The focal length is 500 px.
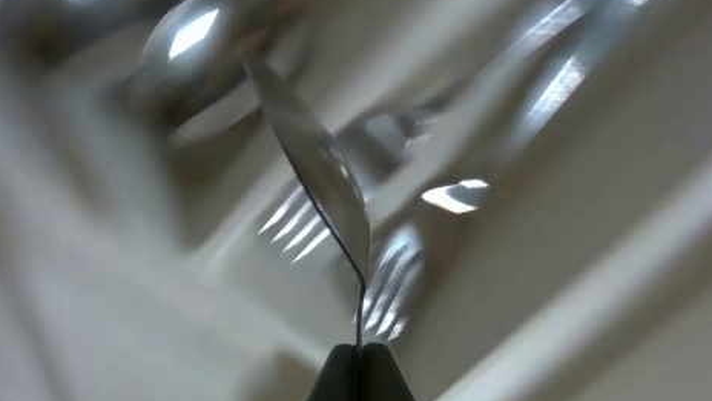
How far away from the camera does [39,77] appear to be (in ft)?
0.555

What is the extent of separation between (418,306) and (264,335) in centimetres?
6.9

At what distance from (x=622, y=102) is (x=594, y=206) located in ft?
0.146

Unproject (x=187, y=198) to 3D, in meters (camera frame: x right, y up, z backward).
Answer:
(-0.065, 0.001, -0.193)

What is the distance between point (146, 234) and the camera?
0.200 metres

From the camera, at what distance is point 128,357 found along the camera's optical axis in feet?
0.725

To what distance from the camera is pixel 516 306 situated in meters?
0.223

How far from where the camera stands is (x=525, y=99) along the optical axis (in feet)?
0.616

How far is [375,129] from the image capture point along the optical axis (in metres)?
0.188

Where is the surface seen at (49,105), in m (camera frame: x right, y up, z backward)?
(-0.107, 0.033, -0.175)

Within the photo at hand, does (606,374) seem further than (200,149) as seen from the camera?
Yes

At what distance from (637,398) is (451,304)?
0.314 feet

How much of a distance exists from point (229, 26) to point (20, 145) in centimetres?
8.8

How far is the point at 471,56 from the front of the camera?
0.181 m

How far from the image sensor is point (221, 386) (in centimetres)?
23.0

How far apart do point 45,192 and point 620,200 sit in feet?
0.757

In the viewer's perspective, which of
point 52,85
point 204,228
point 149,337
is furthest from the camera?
point 149,337

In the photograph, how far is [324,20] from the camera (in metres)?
0.171

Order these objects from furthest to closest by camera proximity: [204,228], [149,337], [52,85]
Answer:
[149,337], [204,228], [52,85]

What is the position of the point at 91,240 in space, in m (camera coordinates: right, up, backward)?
(-0.106, -0.016, -0.201)

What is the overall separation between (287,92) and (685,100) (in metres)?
0.153

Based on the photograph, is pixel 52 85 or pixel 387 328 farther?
pixel 387 328
